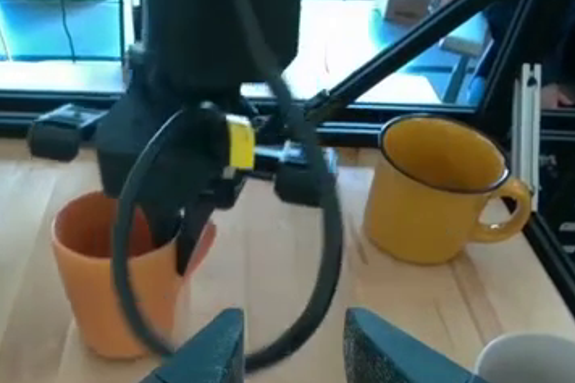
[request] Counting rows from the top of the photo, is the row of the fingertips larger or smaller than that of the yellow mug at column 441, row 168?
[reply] larger
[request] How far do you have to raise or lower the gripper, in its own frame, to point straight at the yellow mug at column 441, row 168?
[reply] 0.053 metres down
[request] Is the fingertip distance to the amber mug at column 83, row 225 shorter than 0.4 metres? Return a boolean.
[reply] true
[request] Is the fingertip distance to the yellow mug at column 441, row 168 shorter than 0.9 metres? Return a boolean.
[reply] true
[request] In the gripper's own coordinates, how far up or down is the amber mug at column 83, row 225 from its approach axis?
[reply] 0.061 metres down
